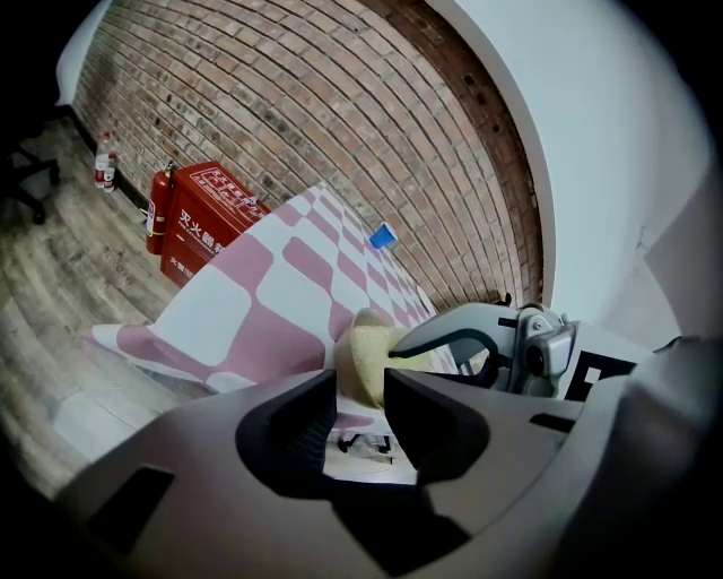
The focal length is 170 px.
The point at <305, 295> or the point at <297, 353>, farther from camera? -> I think the point at <305, 295>.
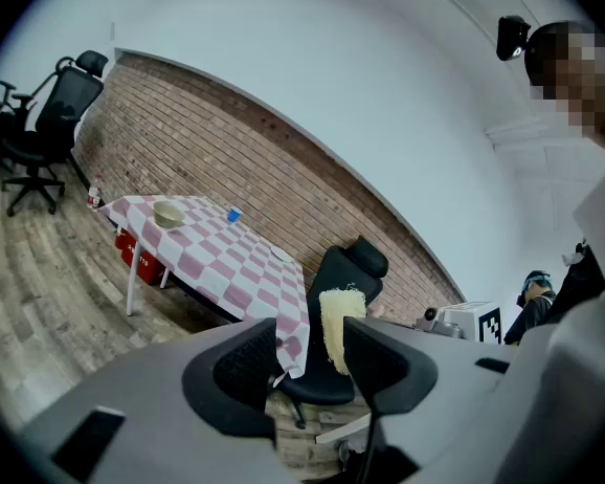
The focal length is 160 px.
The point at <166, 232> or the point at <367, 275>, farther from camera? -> I think the point at <367, 275>.
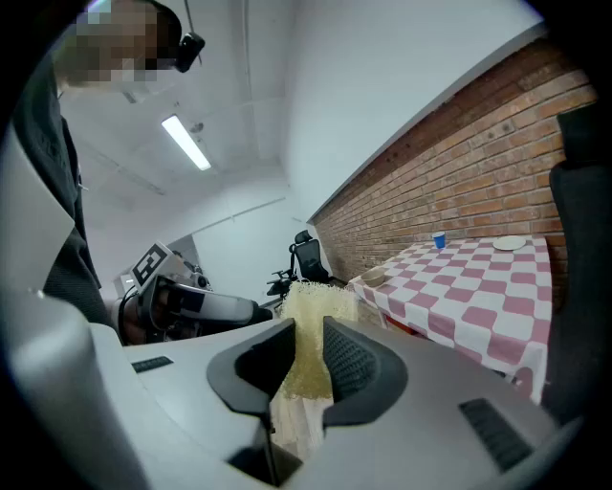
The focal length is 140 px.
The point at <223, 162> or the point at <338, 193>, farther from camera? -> I think the point at <223, 162>.
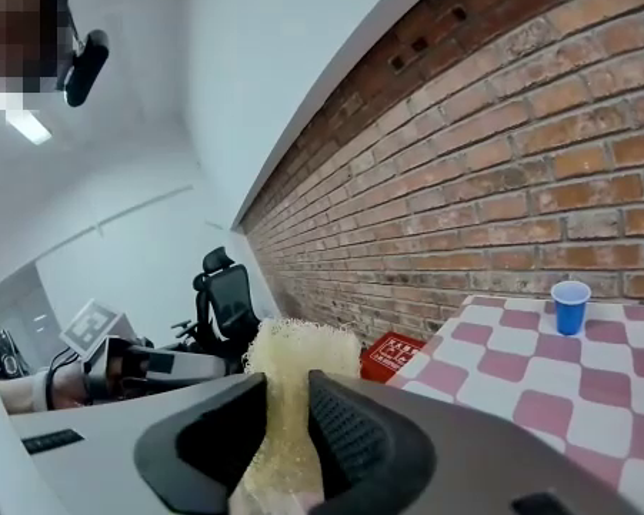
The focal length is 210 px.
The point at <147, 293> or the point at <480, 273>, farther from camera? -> I think the point at <147, 293>.
